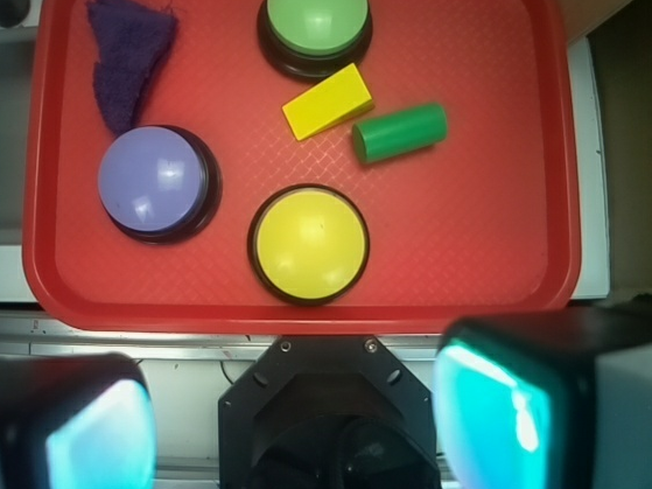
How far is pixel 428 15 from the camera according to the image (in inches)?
11.65

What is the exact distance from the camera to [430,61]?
29.4 cm

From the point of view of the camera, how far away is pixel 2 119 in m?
0.263

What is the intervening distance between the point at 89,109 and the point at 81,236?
9.6 centimetres

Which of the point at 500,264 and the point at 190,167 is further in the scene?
the point at 500,264

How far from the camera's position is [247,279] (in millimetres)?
275

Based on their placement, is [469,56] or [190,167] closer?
[190,167]

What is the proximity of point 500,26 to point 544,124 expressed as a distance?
0.283 feet

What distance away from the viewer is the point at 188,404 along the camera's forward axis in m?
0.270

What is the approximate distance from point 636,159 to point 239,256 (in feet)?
1.006

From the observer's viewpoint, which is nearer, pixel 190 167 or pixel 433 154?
pixel 190 167

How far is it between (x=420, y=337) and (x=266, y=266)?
12.7cm

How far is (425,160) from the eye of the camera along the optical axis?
29.0 centimetres

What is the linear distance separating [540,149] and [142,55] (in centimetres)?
30.5

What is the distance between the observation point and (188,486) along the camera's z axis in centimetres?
26.6

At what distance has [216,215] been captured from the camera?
0.274 metres

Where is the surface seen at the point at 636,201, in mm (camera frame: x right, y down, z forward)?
(236, -32, 287)

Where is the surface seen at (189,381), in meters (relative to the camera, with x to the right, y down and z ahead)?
(-0.098, 0.099, 0.271)

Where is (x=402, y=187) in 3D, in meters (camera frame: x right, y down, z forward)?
(0.057, -0.042, 0.288)

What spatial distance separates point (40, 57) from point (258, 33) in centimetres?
16.2

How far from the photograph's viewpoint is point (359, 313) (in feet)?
0.898
